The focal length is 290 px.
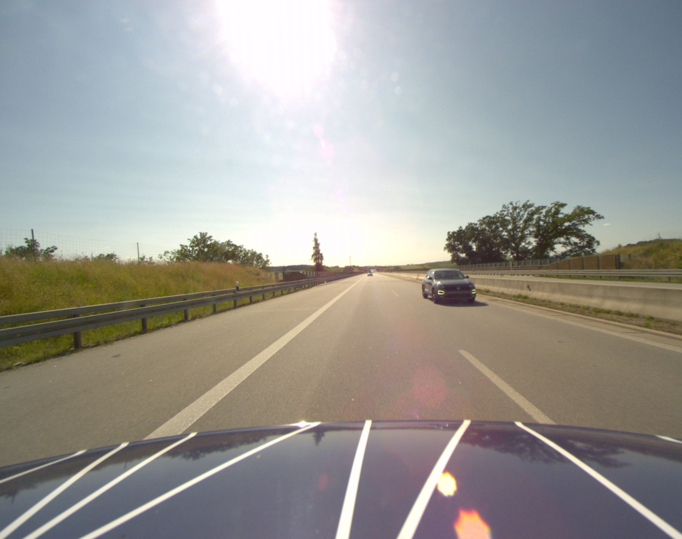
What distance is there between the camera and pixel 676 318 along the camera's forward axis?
5.95 m

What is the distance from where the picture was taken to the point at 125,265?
16.3m

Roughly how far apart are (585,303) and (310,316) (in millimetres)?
9506

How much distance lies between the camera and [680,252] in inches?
853

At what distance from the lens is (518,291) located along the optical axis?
13.3m

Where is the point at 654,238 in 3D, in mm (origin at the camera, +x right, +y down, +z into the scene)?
(30411, -3054, 25392)

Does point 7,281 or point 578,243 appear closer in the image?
point 7,281

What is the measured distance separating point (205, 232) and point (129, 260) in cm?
4902

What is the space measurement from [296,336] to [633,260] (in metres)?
33.0

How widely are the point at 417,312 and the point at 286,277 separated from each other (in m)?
19.8

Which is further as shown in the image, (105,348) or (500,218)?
(500,218)

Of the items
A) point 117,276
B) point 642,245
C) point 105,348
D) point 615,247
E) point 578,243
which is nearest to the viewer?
point 105,348

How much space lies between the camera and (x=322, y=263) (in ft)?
251

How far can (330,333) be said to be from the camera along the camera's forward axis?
7934mm

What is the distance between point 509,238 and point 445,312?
67540 millimetres

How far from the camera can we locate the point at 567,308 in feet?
30.8

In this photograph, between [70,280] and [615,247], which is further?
[615,247]

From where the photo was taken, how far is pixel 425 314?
10257mm

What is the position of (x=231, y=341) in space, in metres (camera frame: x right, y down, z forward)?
(-2.74, 1.83, 7.67)

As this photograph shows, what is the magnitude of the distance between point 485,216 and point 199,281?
241ft

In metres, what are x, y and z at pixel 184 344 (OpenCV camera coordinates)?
(-3.81, 1.86, 7.57)

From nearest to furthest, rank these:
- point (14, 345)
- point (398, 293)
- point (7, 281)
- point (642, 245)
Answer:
point (14, 345)
point (7, 281)
point (398, 293)
point (642, 245)

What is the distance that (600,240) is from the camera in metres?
51.3
